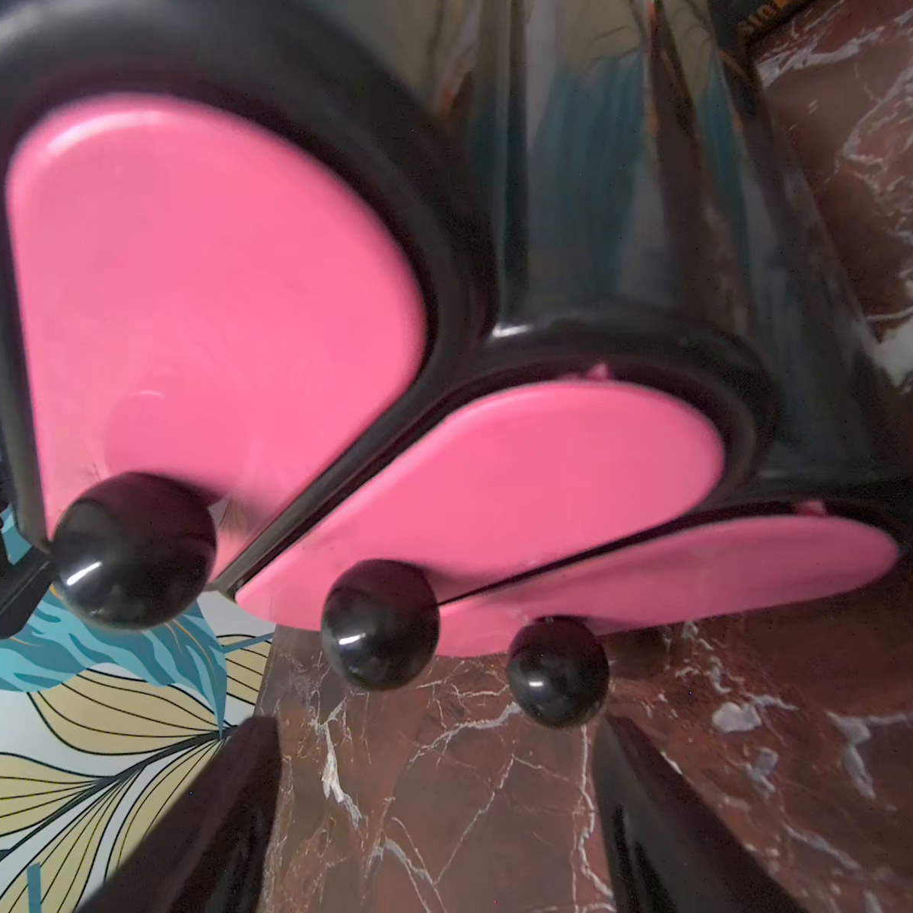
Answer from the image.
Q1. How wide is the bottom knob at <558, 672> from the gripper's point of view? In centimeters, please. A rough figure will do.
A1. ~3 centimeters

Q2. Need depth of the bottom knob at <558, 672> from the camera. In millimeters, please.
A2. ~147 millimeters

